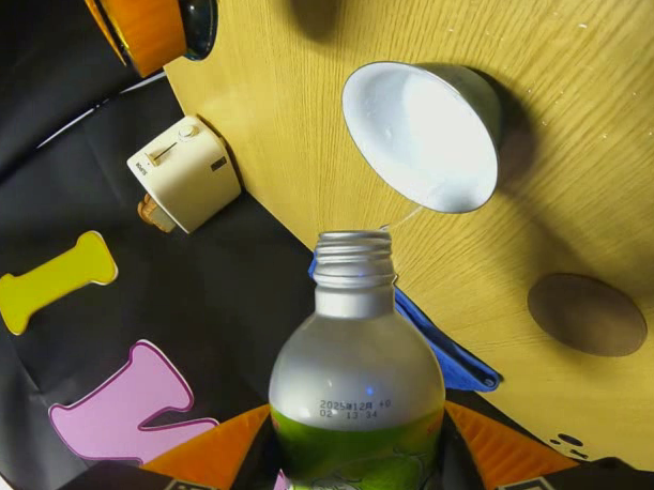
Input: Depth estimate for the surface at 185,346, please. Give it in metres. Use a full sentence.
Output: The surface at 185,346 appears at a camera distance of 0.485 m.
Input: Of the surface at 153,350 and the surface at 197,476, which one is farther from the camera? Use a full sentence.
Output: From the camera's viewpoint, the farther of the surface at 197,476 and the surface at 153,350 is the surface at 153,350.
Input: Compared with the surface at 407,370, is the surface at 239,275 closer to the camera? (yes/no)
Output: No.
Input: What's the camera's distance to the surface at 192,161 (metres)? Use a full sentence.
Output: The estimated depth of the surface at 192,161 from the camera is 0.506 m.
